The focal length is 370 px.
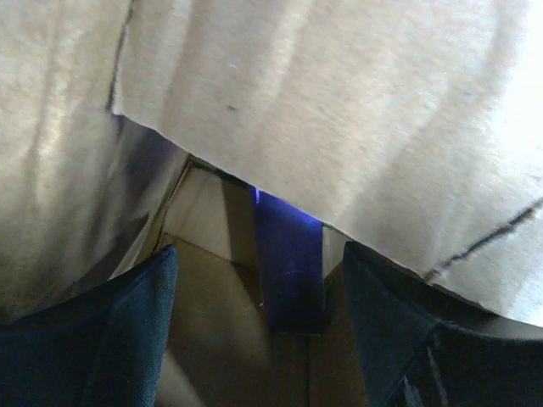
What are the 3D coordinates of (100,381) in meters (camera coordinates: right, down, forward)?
(-0.036, 0.038, 0.076)

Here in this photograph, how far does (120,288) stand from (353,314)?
82mm

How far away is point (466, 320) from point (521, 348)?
0.081 ft

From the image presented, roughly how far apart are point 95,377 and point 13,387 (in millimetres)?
22

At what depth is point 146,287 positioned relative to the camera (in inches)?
4.15

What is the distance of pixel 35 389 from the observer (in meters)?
0.06

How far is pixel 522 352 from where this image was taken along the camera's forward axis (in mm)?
50

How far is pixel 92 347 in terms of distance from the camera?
0.238ft

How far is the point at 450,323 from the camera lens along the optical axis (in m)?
0.07

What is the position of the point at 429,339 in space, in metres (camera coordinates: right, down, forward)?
(0.033, 0.028, 0.076)

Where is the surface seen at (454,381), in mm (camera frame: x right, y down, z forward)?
(33, 33, 67)

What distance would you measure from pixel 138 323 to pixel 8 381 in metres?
0.05

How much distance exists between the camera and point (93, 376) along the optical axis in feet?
0.24

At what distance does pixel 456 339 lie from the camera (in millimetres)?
66

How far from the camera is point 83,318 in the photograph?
7.3 cm

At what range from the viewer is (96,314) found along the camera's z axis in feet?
0.25

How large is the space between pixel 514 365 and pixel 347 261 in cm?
9.1
